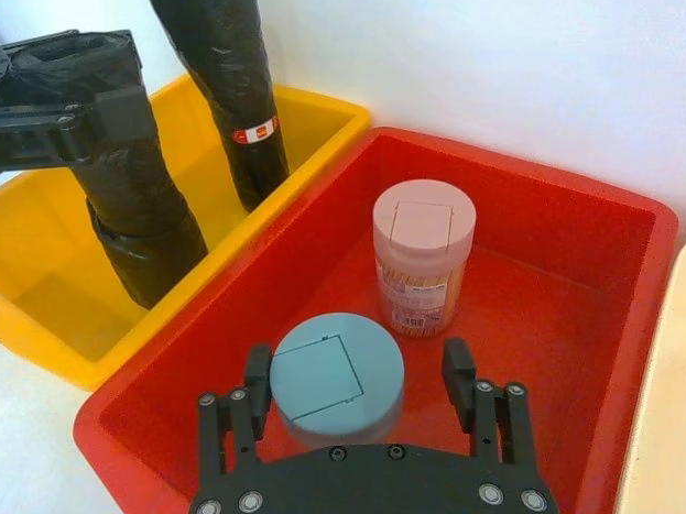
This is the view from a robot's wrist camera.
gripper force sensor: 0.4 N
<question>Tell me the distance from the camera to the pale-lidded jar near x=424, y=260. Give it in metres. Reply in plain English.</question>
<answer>Roughly 0.201 m from the viewpoint.</answer>
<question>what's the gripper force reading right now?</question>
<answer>0.4 N</answer>
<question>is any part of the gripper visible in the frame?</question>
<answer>Yes, its black fingers show at the bottom.</answer>
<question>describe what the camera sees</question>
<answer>A black gripper is over a red bin holding two lidded plastic containers, with a yellow bin next to it that has black plastic-wrapped items in or over it.</answer>
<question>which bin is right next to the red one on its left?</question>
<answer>the yellow bin</answer>
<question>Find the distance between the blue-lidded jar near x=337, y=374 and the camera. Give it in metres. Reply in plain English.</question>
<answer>The camera is 0.147 m from the blue-lidded jar near x=337, y=374.</answer>
